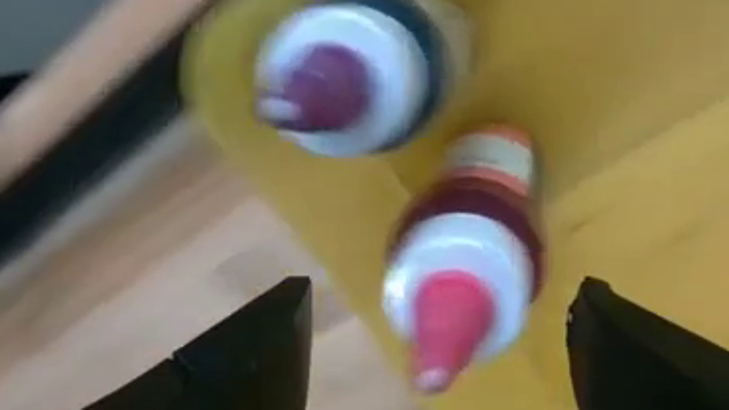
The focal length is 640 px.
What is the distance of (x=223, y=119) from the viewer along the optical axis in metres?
0.181

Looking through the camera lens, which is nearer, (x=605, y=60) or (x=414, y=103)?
(x=414, y=103)

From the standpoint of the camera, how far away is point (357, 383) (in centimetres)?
25.0

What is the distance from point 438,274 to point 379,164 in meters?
0.101

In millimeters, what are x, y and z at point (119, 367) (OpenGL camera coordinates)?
(-106, -70, -280)

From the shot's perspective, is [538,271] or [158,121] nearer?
[538,271]

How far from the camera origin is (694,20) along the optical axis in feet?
0.622

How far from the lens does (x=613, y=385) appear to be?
8.6 centimetres

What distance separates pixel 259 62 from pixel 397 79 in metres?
0.076

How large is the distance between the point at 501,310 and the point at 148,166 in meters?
0.168

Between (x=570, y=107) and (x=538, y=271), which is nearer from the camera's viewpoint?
(x=538, y=271)

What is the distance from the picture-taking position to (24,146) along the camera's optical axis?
0.803 feet

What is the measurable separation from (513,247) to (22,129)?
0.202m

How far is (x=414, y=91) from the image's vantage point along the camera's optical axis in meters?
0.122

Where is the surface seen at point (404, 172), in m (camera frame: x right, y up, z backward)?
(0.014, 0.011, -0.220)

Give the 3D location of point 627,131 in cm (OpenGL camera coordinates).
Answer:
(8.4, 2.4, -20.0)

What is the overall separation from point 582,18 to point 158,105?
0.144 m

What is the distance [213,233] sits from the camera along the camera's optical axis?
0.807 ft

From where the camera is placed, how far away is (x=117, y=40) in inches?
8.74

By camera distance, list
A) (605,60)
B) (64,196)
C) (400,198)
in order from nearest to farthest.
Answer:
(605,60) → (400,198) → (64,196)

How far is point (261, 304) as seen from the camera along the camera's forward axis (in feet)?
0.306

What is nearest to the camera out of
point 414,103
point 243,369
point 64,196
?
point 243,369

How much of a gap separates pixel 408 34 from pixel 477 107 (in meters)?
0.095
